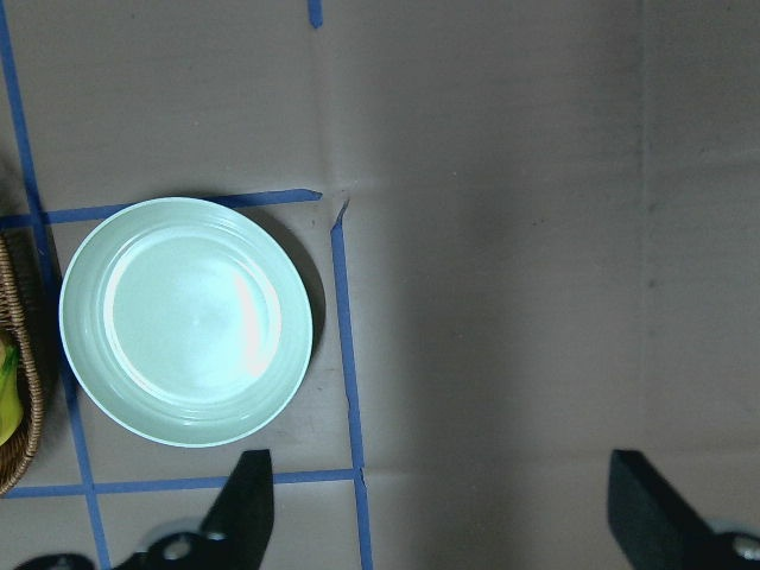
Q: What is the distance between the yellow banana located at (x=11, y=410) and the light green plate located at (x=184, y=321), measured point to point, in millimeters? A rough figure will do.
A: 147
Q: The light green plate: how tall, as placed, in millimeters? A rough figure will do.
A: 21
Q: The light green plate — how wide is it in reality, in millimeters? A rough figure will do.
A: 198
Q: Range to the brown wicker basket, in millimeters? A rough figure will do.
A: 437
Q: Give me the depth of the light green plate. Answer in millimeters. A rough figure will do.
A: 444
